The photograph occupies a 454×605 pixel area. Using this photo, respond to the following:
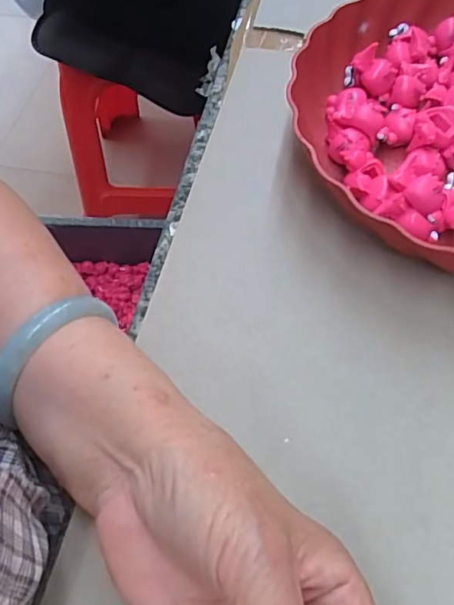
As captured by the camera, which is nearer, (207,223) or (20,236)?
(20,236)

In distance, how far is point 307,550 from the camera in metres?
0.194

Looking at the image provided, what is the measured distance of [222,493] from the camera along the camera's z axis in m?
0.184

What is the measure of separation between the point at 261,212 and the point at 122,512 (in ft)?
0.651

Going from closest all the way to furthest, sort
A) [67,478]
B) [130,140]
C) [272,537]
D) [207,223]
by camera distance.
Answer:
[272,537] → [67,478] → [207,223] → [130,140]

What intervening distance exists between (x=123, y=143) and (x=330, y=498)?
1.355 m

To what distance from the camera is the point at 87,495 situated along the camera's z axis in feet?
0.722

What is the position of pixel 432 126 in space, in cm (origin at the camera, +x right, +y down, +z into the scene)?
(12.6, -10.9, 32.5)

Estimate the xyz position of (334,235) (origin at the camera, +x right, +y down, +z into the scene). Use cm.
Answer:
(6.5, -4.1, 32.5)

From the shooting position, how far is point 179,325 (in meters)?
0.304

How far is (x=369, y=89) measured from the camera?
359 millimetres

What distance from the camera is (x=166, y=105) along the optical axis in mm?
862

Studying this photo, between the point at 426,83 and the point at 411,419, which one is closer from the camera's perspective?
the point at 411,419

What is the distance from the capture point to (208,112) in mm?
394

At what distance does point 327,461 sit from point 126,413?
10.4cm

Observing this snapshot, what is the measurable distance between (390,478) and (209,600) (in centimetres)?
10.0

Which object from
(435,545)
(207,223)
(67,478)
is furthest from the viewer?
(207,223)

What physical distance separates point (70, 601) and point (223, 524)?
108 mm

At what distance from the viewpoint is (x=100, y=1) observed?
2.529ft

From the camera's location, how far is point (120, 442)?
8.31 inches

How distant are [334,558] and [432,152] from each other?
0.779ft

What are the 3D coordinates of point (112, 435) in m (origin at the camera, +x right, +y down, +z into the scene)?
(-0.043, 0.049, 0.213)

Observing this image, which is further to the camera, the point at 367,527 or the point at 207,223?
the point at 207,223
